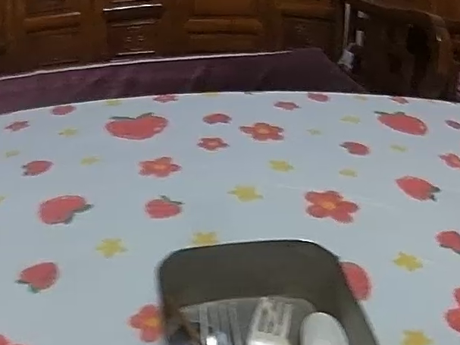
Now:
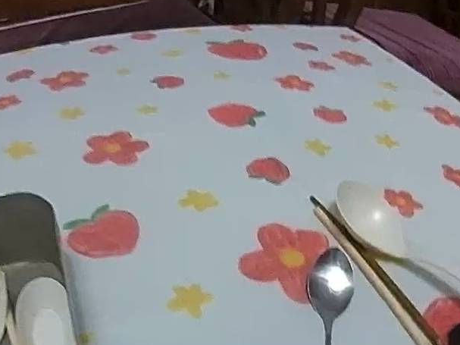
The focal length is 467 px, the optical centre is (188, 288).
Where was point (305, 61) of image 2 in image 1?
[459, 141]
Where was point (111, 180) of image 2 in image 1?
[336, 234]
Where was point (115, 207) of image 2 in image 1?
[345, 259]
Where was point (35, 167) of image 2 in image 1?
[264, 211]
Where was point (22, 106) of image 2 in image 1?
[231, 150]
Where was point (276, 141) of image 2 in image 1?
[453, 216]
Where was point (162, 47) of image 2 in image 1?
[340, 111]
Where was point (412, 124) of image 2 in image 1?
out of view
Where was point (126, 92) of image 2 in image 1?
[323, 153]
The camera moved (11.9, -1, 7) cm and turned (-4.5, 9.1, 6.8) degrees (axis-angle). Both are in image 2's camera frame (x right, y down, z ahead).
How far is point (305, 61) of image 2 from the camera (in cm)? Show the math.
Same point in image 1: (459, 141)
Lens distortion: too large to triangulate
Estimated depth ≈ 53.7 cm
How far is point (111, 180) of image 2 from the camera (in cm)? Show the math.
Same point in image 1: (336, 234)
Lens distortion: too large to triangulate
Estimated depth ≈ 34.8 cm
